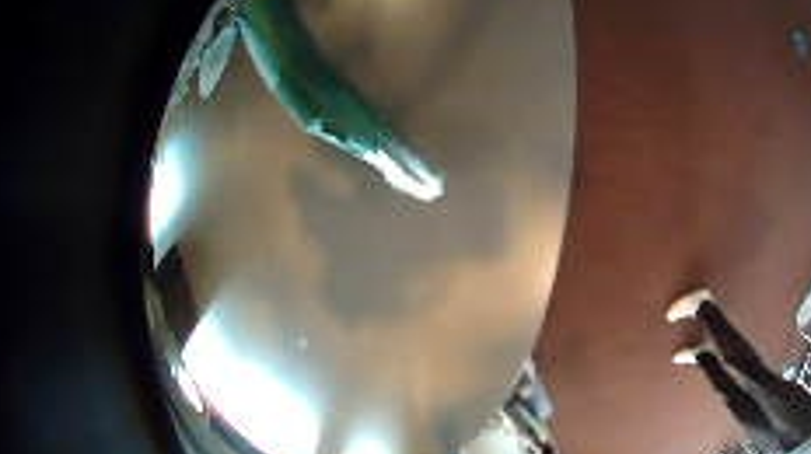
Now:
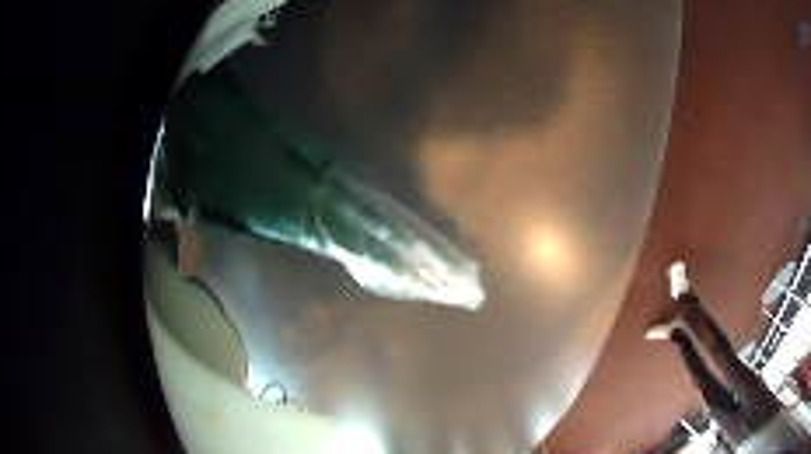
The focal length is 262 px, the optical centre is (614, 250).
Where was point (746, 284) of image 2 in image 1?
[778, 306]
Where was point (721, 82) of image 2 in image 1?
[722, 103]
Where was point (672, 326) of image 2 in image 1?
[700, 350]
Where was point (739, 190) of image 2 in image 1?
[755, 207]
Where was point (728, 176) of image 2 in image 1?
[742, 194]
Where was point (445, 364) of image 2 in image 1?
[431, 266]
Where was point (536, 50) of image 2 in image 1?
[479, 72]
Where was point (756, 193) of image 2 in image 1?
[775, 210]
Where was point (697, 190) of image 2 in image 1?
[711, 210]
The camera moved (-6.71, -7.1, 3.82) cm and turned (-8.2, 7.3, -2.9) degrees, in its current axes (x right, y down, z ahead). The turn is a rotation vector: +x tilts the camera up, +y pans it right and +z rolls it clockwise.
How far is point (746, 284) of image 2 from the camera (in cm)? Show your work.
Same point in image 1: (778, 306)
Lens distortion: too large to triangulate
Estimated depth ≈ 221.0 cm
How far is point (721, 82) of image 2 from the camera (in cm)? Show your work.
Same point in image 1: (722, 103)
Lens distortion: too large to triangulate
Estimated depth ≈ 101.5 cm
